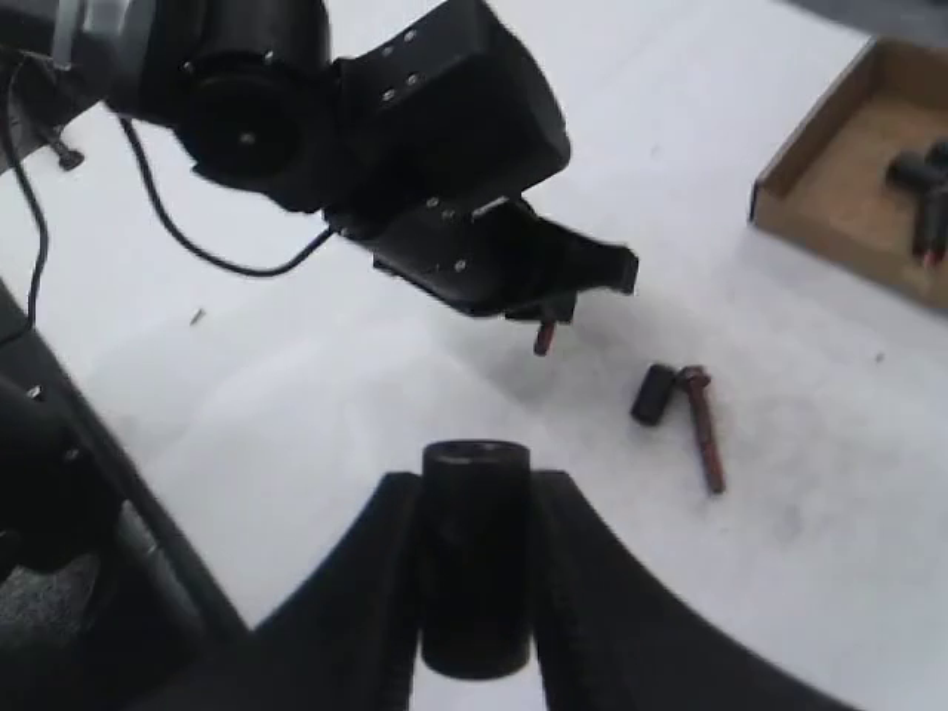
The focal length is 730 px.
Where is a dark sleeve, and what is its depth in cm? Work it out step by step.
Position in the image: (476, 569)
Edges: (474, 440), (474, 680)
Span in the image = 680 − 440 = 240 px
Real span ≈ 3.5 cm
Distance = focal length × real span / span in the image = 730 × 3.5 / 240 = 10.6 cm
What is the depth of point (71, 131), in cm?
72.2
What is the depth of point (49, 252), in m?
0.632
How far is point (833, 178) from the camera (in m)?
0.513
